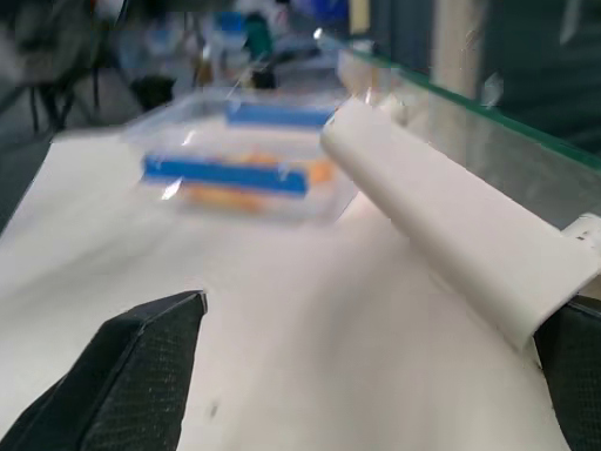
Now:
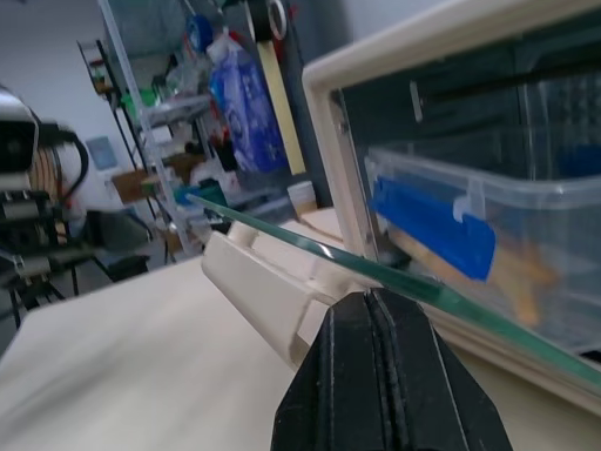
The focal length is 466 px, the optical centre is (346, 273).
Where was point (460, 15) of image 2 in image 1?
out of view
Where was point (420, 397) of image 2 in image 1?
on the gripper
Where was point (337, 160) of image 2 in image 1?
[455, 64]
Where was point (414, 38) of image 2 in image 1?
out of view
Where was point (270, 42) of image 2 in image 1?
out of view
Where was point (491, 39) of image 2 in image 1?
out of view
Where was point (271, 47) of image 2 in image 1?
out of view
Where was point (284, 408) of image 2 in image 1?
on the gripper
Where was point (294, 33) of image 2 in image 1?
out of view
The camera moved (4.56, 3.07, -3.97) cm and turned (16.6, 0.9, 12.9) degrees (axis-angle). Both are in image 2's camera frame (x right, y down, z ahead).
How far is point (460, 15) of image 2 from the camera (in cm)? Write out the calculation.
Match in image 1: out of view, so can't triangulate
Estimated depth ≈ 19.4 cm
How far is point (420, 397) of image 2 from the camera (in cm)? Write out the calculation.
Match in image 1: it moves with the camera, so can't triangulate
Estimated depth ≈ 6.3 cm
